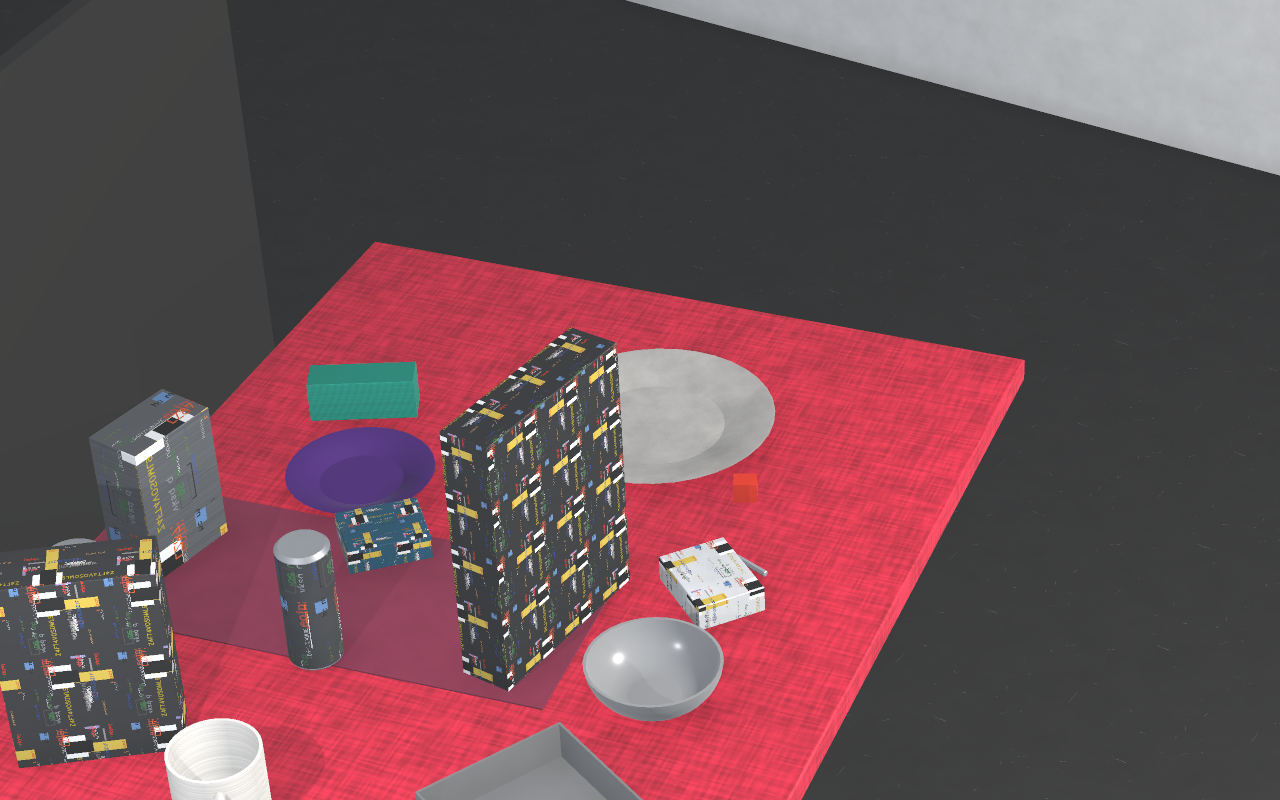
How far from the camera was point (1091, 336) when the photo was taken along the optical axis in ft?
14.629

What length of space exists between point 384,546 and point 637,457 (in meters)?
0.305

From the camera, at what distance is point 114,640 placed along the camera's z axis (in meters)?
2.447

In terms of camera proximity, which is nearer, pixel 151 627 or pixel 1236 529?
pixel 151 627

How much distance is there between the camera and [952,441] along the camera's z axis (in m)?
2.884

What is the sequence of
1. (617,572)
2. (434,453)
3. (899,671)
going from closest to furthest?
(617,572) < (434,453) < (899,671)

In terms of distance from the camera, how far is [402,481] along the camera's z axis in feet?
9.369

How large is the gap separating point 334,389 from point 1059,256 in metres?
2.030

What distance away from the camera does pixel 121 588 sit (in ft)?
7.930

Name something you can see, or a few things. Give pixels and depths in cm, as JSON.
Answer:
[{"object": "can", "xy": [308, 599], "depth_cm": 255.9}]

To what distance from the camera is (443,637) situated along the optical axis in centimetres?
264.5

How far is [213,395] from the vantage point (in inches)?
131.04

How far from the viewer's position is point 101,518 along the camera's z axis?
313.7 centimetres

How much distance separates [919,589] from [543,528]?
4.859 ft

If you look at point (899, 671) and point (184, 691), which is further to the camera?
point (899, 671)

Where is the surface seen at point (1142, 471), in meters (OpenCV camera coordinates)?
(0.759, 0.108, 4.143)

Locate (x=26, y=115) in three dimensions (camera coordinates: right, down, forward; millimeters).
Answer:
(-637, -295, 2849)

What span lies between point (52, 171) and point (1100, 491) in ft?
5.953
